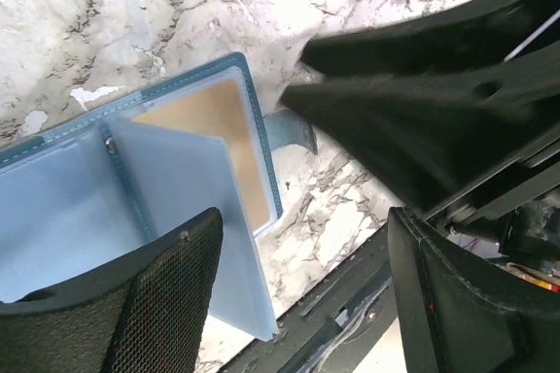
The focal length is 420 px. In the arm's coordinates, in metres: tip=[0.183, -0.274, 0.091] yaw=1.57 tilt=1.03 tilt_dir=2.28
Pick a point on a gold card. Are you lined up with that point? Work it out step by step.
Gold card: at (204, 114)
Where the gripper would land if lowered vertically: (170, 172)
Error right in the picture ≈ 0.014 m
Error up in the picture ≈ 0.027 m
Picture right, in the arm's axes = (cos(yaw), sin(yaw)) = (cos(1.57), sin(1.57)) = (0.001, 1.000)
Picture up, in the arm's axes = (-sin(yaw), cos(yaw)) = (-1.000, 0.001)
Move = error right × picture right + error up × picture up = 0.014 × (0.001, 1.000) + 0.027 × (-1.000, 0.001) = (-0.027, 0.014) m
New position = tip + move = (0.183, -0.274) + (-0.027, 0.014) = (0.156, -0.260) m
Length of the move = √((-0.027)² + 0.014²) = 0.030 m
Lined up (within 0.02 m)? 0.030 ≥ 0.02, so no
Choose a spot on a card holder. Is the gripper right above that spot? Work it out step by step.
Card holder: at (41, 211)
Where the gripper would land if lowered vertically: (170, 172)
Error right in the picture ≈ -0.056 m
Error up in the picture ≈ 0.000 m
Picture right, in the arm's axes = (cos(yaw), sin(yaw)) = (cos(1.57), sin(1.57)) = (0.001, 1.000)
Picture up, in the arm's axes = (-sin(yaw), cos(yaw)) = (-1.000, 0.001)
Move = error right × picture right + error up × picture up = -0.056 × (0.001, 1.000) + 0.000 × (-1.000, 0.001) = (0.000, -0.056) m
New position = tip + move = (0.183, -0.274) + (0.000, -0.056) = (0.183, -0.330) m
Length of the move = √(0.000² + (-0.056)²) = 0.056 m
Lined up (within 0.02 m)? 0.056 ≥ 0.02, so no
